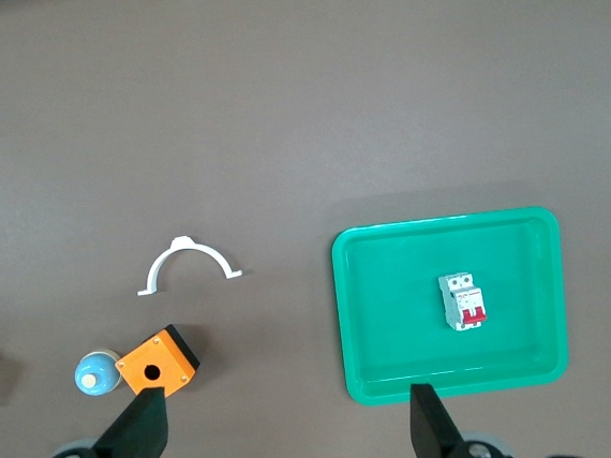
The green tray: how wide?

About 33.0 centimeters across.

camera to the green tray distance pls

63.0 centimeters, roughly.

